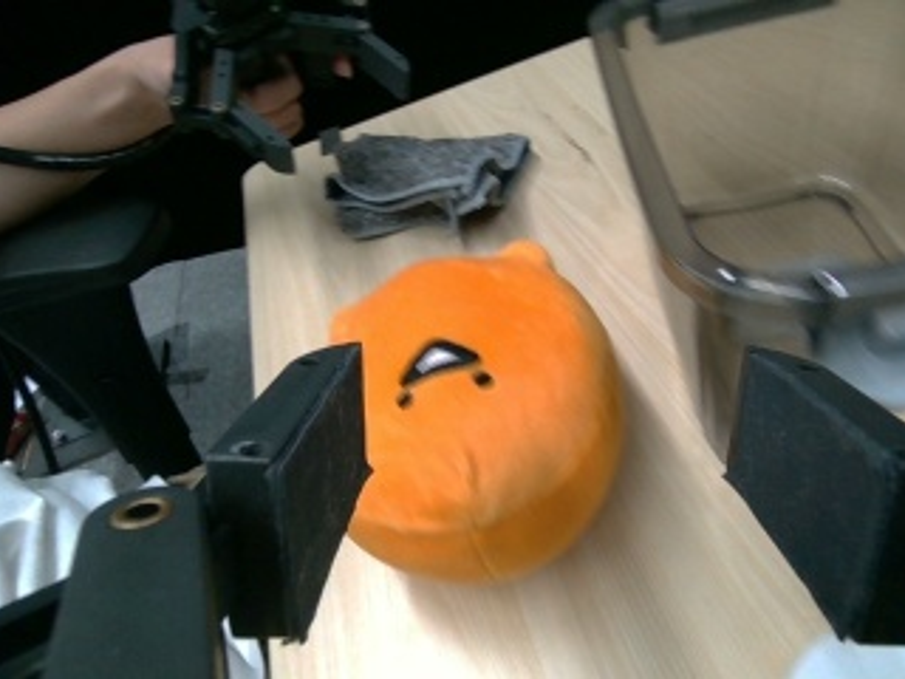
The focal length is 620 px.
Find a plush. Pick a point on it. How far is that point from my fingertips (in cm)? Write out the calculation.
Where the fingertips would meet: pixel (537, 375), depth ≈ 11.2 cm
Plush: pixel (490, 369), depth ≈ 20.4 cm
Forward = object depth - fingertip depth = 20.4 - 11.2 = 9.2 cm
Right of the fingertips ≈ -0.8 cm
Down from the fingertips ≈ 0.3 cm
Total distance = √(forward² + right² + down²) = √(9.2² + (-0.8)² + 0.3²) = 9.2 cm
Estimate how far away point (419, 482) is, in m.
0.193
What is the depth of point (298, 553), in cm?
7.2
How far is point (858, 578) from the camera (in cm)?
7.1
